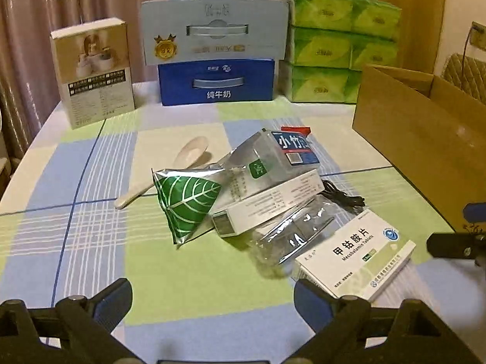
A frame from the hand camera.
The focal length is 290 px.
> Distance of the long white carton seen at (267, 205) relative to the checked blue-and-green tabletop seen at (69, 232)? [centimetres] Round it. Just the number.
22
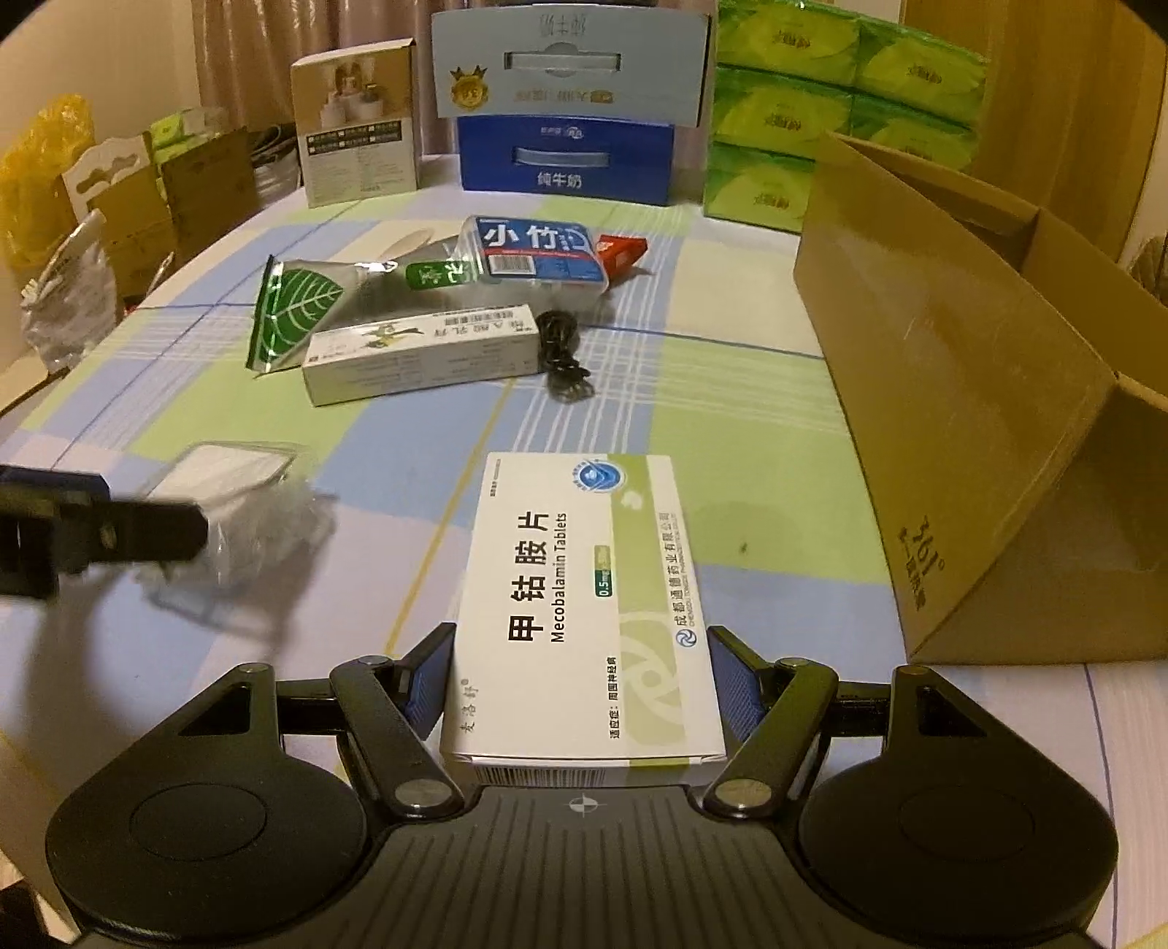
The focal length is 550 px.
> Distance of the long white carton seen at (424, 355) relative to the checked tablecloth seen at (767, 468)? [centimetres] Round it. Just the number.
18
